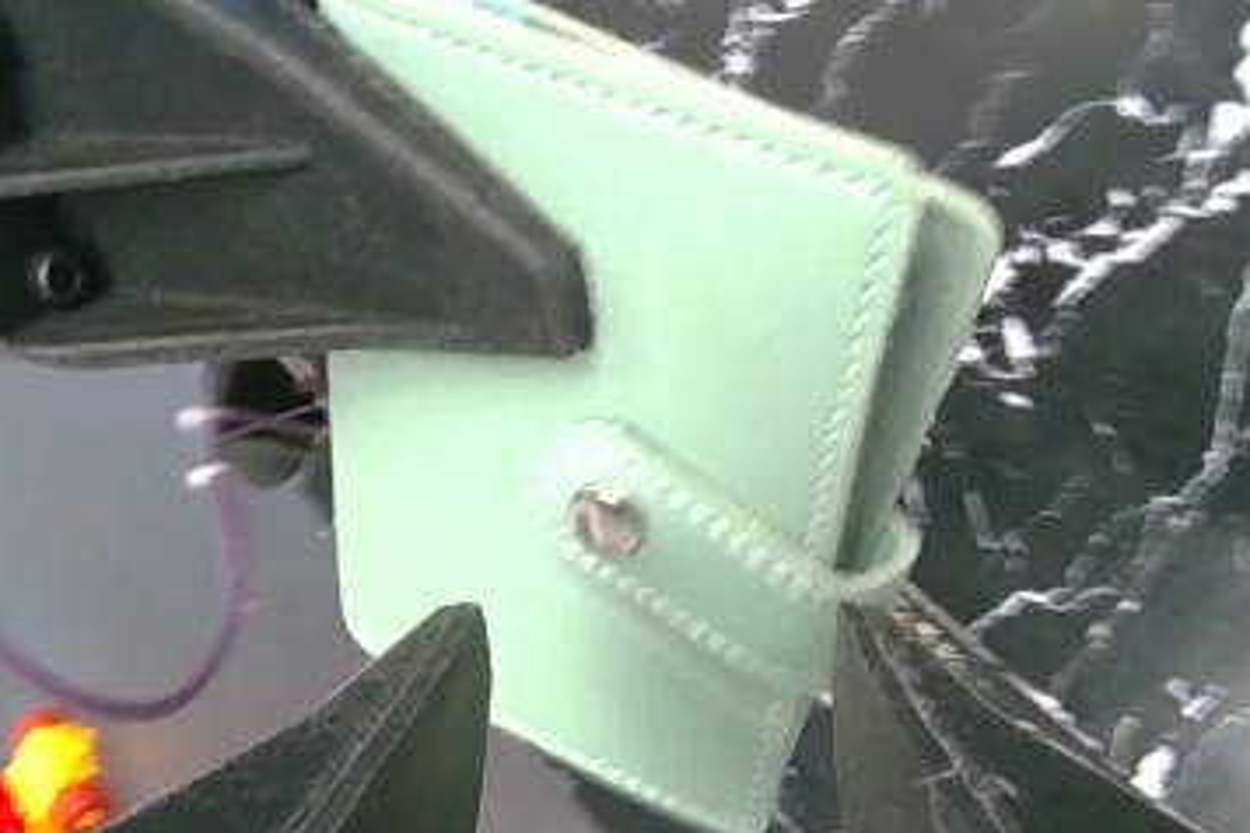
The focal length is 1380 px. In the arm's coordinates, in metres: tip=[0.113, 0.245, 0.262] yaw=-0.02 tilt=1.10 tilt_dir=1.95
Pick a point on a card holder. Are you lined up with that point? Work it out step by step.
Card holder: pixel (663, 502)
Where the gripper would land if it went straight down: (752, 640)
Gap right in the image ≈ -0.004 m
Gap up in the image ≈ 0.016 m
Image right, in the arm's axes = (cos(yaw), sin(yaw)) = (cos(-0.02), sin(-0.02)) = (1.000, -0.020)
Image up, in the arm's axes = (-sin(yaw), cos(yaw)) = (0.020, 1.000)
Move = gap right * image right + gap up * image up = -0.004 * (1.000, -0.020) + 0.016 * (0.020, 1.000) = (-0.004, 0.016) m
Target = tip + move = (0.113, 0.245) + (-0.004, 0.016) = (0.109, 0.261) m
Distance to move = sqrt((-0.004)^2 + 0.016^2) = 0.016 m
Lined up (within 0.02 m)? 0.016 < 0.02, so yes
